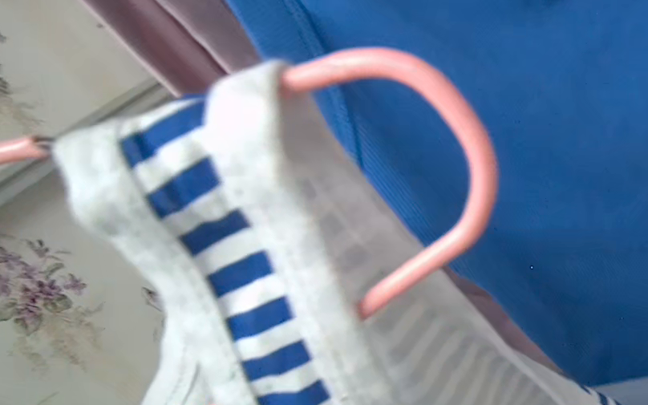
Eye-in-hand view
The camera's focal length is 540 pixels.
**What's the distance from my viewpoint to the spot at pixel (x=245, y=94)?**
It's 9.9 cm away.

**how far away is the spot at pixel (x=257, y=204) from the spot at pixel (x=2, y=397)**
roughly 79.6 cm

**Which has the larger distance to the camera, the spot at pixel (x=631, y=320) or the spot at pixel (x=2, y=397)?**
The more distant is the spot at pixel (x=2, y=397).

